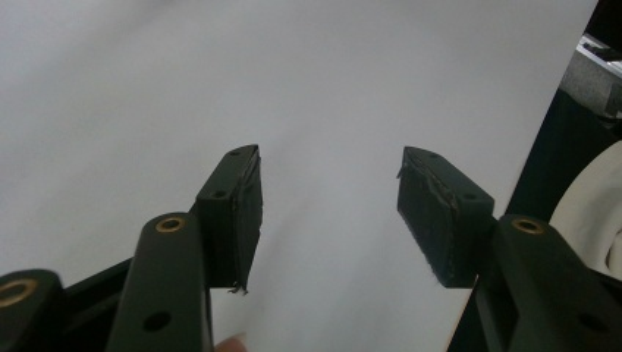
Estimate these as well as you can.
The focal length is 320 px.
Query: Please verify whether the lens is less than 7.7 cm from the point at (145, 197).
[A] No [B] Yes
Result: A
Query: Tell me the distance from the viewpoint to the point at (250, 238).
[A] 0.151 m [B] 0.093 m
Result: B
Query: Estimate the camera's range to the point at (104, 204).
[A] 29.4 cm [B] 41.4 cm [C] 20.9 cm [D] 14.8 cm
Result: D
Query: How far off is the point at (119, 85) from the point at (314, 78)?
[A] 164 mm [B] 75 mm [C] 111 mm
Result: C
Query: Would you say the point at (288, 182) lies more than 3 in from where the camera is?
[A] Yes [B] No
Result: A
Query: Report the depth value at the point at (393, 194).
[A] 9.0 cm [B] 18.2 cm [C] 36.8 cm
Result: B
